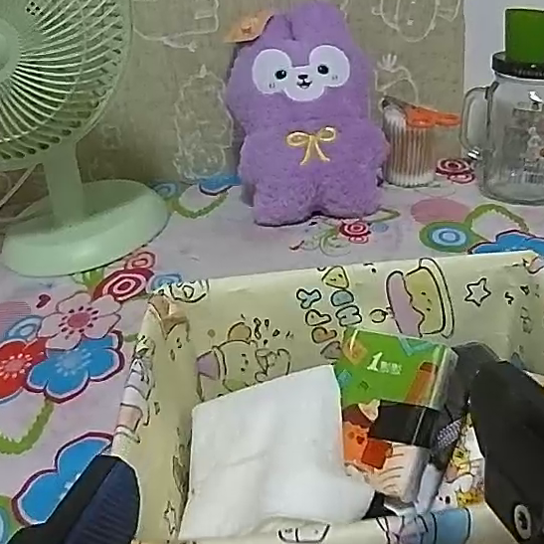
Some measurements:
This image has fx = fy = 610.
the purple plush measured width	121mm
